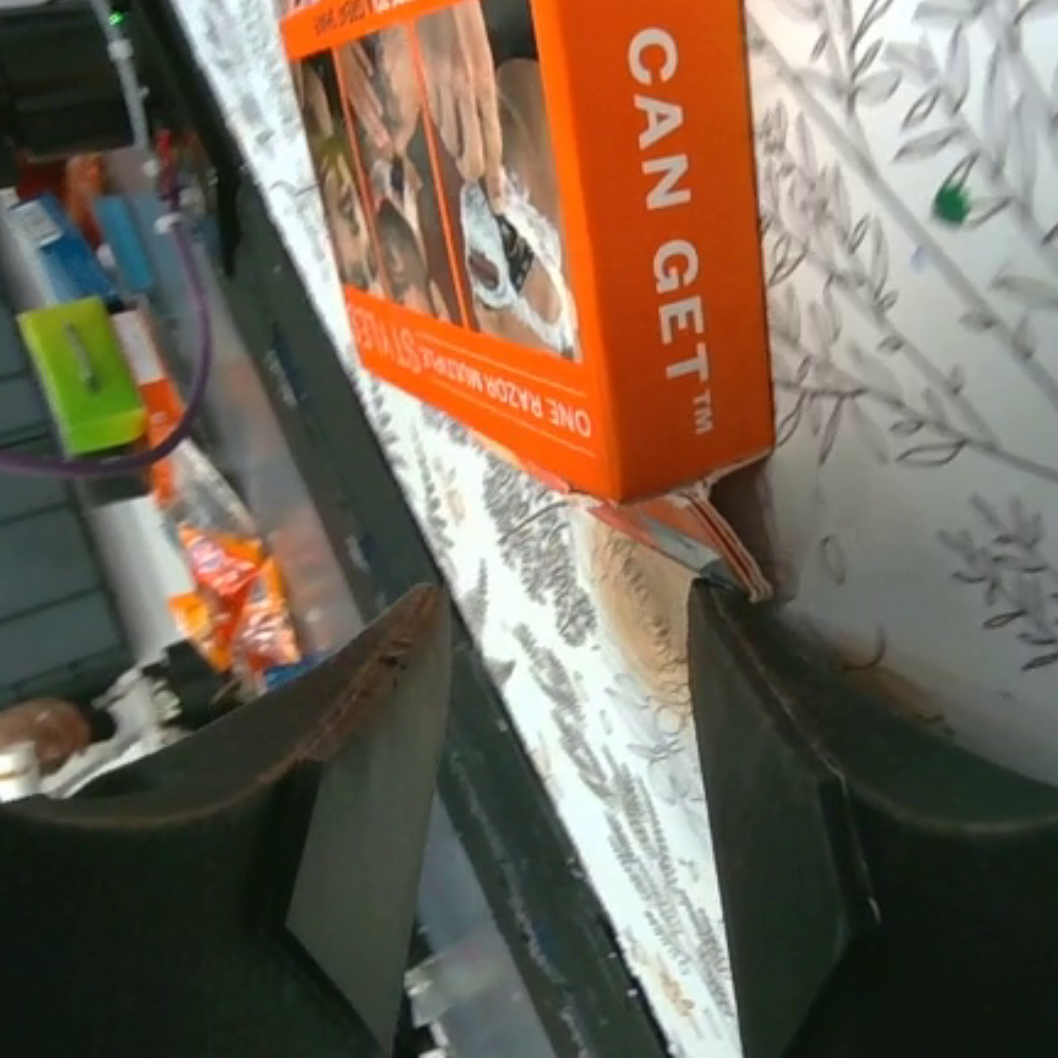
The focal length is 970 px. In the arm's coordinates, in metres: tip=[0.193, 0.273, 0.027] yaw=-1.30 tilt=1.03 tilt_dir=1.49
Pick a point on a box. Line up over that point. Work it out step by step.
Box: at (517, 55)
Going straight down, the gripper lands at: (670, 564)
Error right in the picture: about 0.001 m
Error up in the picture: about 0.080 m
Picture right, in the arm's axes = (cos(yaw), sin(yaw)) = (cos(-1.30), sin(-1.30)) = (0.267, -0.964)
Picture up, in the arm's axes = (-sin(yaw), cos(yaw)) = (0.964, 0.267)
Move = error right * picture right + error up * picture up = 0.001 * (0.267, -0.964) + 0.080 * (0.964, 0.267) = (0.077, 0.020) m
New position = tip + move = (0.193, 0.273) + (0.077, 0.020) = (0.270, 0.293) m
Distance to move = sqrt(0.077^2 + 0.020^2) = 0.080 m
Lined up already (within 0.02 m)? 0.080 >= 0.02, so no
